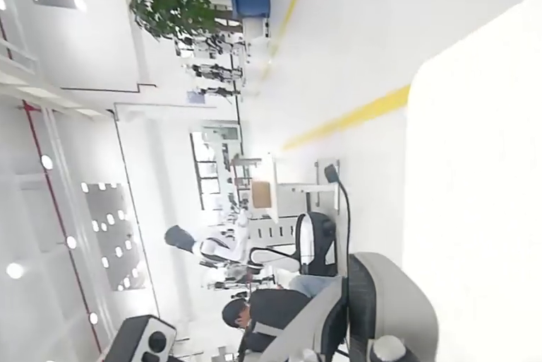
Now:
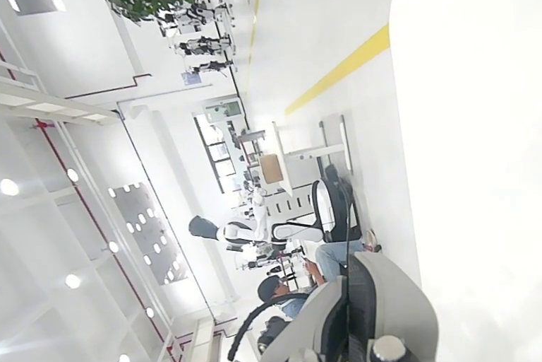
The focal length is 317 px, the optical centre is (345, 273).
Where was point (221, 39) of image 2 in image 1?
[233, 71]
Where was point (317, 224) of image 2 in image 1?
[295, 255]
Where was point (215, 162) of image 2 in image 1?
[201, 178]
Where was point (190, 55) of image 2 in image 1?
[200, 77]
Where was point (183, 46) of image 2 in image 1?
[195, 68]
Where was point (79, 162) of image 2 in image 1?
[57, 151]
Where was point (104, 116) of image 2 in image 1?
[97, 113]
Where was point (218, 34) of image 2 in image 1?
[231, 66]
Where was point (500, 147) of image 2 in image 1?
[496, 206]
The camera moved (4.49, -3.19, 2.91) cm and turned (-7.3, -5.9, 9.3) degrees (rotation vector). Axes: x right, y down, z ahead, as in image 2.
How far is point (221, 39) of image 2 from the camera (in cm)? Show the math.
Same point in image 1: (233, 71)
Lens distortion: small
Corrected for the turn = (233, 71) rotated by (7.3, 5.9, -9.3) degrees = (224, 38)
Shift in x = 224 − 221 = 3 px, too small to triangulate
Depth ≈ 529.4 cm
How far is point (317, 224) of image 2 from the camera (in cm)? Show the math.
Same point in image 1: (295, 255)
Lens distortion: small
Corrected for the turn = (295, 255) rotated by (7.3, 5.9, -9.3) degrees = (322, 220)
Shift in x = 322 − 317 = 5 px, too small to triangulate
Depth ≈ 321.4 cm
